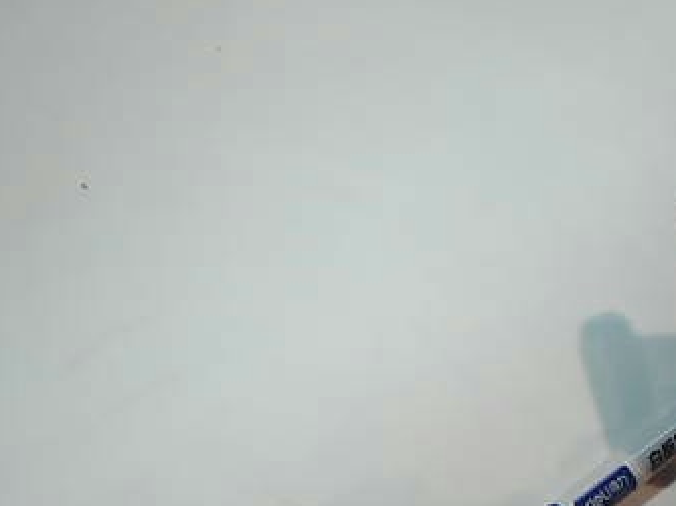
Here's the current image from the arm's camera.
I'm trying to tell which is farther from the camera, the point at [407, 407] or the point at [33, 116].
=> point at [33, 116]
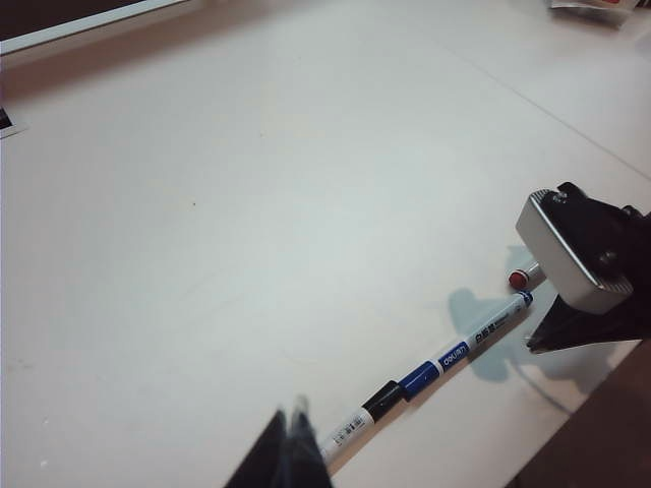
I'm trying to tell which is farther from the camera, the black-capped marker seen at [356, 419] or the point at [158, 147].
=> point at [158, 147]
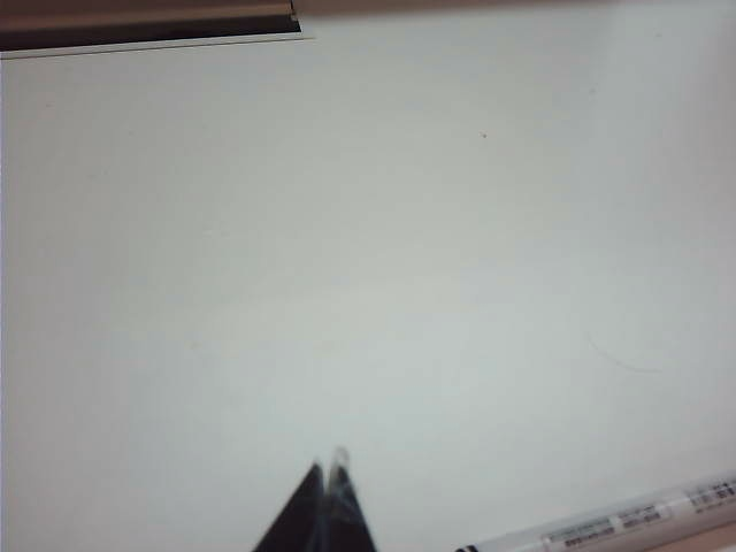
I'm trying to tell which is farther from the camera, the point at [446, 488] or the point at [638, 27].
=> point at [638, 27]
